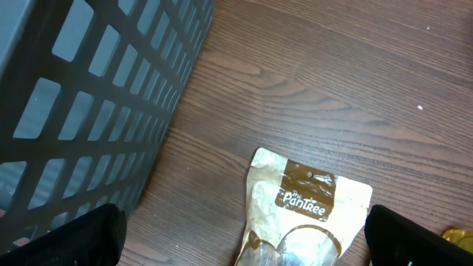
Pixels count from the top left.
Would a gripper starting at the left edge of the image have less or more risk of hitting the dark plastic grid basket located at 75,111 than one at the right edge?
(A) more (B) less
A
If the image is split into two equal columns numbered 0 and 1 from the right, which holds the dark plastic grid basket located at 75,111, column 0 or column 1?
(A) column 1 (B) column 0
A
